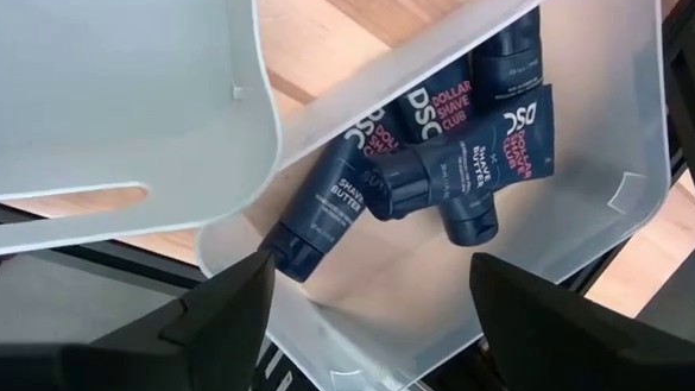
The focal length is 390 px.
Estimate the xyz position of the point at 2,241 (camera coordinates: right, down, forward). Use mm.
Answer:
(-86, 12, 93)

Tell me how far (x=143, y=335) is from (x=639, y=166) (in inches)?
8.61

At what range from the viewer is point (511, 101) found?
182mm

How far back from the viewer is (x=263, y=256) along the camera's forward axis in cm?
10.0

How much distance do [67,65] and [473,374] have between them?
27.0 cm

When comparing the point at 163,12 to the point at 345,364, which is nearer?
the point at 163,12

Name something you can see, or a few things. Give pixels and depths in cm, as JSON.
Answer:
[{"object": "translucent white plastic bin", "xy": [574, 240], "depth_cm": 20.1}]

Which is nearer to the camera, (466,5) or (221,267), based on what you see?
(221,267)

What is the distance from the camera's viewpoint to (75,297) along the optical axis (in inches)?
7.23

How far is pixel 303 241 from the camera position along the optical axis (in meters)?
0.174

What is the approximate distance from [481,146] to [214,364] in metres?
0.148

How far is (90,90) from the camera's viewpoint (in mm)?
151

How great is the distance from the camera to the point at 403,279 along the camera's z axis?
0.243 metres

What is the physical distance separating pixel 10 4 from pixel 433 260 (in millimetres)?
233

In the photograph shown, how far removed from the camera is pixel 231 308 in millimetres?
74

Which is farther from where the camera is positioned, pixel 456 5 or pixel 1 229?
pixel 456 5

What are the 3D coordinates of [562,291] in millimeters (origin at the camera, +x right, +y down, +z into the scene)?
(44, 20, 80)

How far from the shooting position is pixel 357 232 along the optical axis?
0.219 meters
